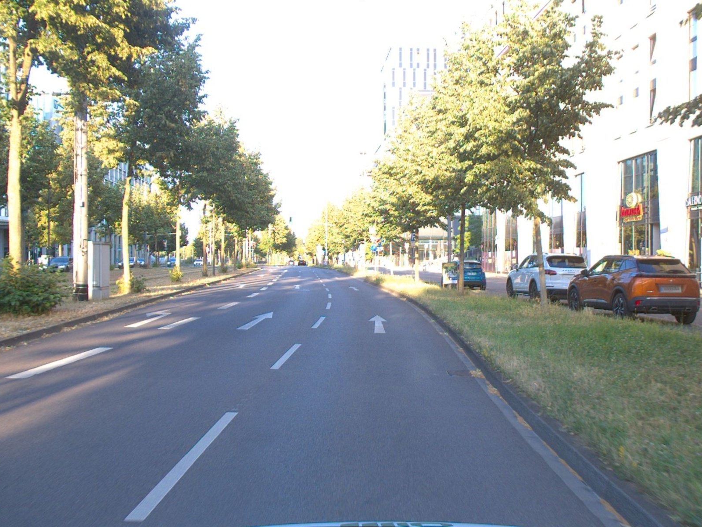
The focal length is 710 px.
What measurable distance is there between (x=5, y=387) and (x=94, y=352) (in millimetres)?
2890

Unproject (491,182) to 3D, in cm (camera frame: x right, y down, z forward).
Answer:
(303, -167, 1525)

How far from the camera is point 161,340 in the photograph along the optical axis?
13071 millimetres

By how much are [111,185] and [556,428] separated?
207ft

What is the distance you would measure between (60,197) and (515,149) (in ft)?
148

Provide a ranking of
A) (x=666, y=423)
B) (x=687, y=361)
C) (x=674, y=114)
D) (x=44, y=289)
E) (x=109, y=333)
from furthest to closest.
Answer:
(x=44, y=289) → (x=109, y=333) → (x=687, y=361) → (x=674, y=114) → (x=666, y=423)

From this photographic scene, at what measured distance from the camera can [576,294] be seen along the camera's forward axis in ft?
62.7

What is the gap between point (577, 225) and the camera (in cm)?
4902

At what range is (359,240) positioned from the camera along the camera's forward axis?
7480 centimetres

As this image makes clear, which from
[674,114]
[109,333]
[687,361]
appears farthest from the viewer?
[109,333]

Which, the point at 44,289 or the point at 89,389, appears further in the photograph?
the point at 44,289

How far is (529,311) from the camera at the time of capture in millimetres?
16526

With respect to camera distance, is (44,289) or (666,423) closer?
(666,423)

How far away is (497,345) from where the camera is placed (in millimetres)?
11206

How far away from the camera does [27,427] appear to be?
6423mm

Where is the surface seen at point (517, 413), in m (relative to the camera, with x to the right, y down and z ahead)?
(1.77, 1.52, 7.52)

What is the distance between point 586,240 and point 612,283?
102 ft

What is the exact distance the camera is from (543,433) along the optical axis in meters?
6.48

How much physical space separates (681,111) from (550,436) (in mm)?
3769

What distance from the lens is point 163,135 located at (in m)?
25.9

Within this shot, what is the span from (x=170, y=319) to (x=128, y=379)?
26.9ft

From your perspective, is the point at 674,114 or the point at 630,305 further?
the point at 630,305

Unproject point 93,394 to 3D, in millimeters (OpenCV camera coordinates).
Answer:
(-2876, 1393, 7951)
